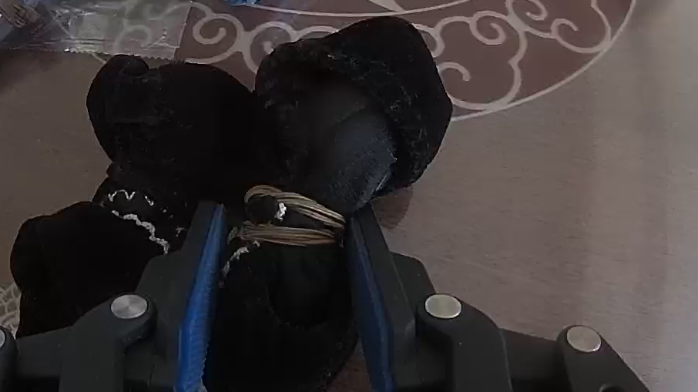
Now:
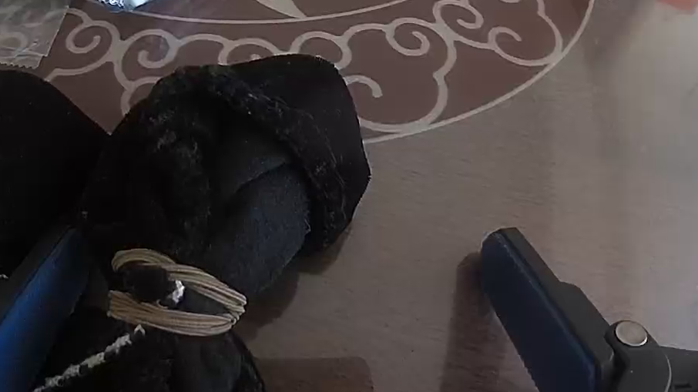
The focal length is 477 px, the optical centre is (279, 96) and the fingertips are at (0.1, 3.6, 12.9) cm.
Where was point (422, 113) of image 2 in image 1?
[502, 94]
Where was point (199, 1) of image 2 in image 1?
out of view
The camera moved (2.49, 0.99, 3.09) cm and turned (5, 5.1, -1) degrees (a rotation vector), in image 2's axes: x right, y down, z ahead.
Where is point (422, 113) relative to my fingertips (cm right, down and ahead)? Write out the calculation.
In image 1: (502, 94)
Lens distortion: too large to triangulate
Estimated depth ≈ 14.2 cm
Right of the camera = (x - centre x) · depth / focal length = (422 - 279) · 14.2 / 477 = 4.3 cm
Down from the camera = (y - centre y) · depth / focal length = (113 - 96) · 14.2 / 477 = 0.5 cm
Offset = (right, down, depth) - fingertips = (4.3, 0.5, 14.2) - (0.1, 3.6, 12.9) = (4.2, -3.1, 1.3) cm
Would the fingertips close on that exact spot? no
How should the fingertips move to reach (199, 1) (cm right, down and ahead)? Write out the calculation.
In image 1: out of view, so can't triangulate
Estimated depth ≈ 17.1 cm
Right of the camera ≈ -3.0 cm
Down from the camera ≈ -3.5 cm
Offset = (right, down, depth) - fingertips = (-3.0, -3.5, 17.1) - (0.1, 3.6, 12.9) = (-3.1, -7.1, 4.2) cm
Would the fingertips close on that exact spot? no
